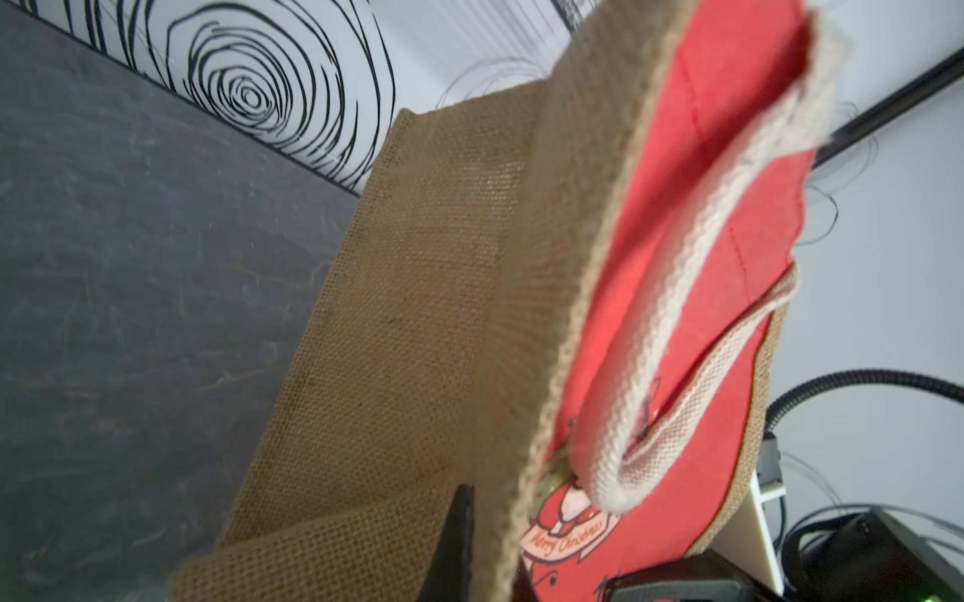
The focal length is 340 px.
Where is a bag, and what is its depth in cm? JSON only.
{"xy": [470, 262], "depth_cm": 14.0}
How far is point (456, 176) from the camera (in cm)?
15.5
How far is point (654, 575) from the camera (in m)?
0.20
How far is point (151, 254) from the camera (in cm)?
25.3
